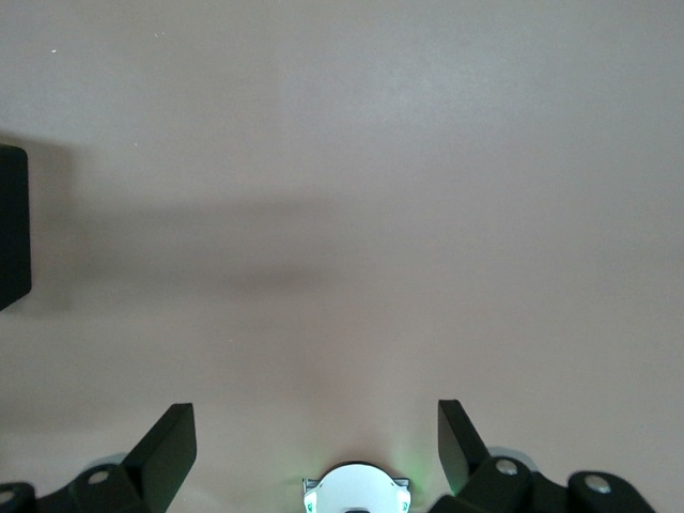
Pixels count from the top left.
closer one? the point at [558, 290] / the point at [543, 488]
The point at [543, 488]

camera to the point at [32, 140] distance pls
About 57.8 cm

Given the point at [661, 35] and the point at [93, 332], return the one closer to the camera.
The point at [661, 35]

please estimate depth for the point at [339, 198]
About 59.4 cm

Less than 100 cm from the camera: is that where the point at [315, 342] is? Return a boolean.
True

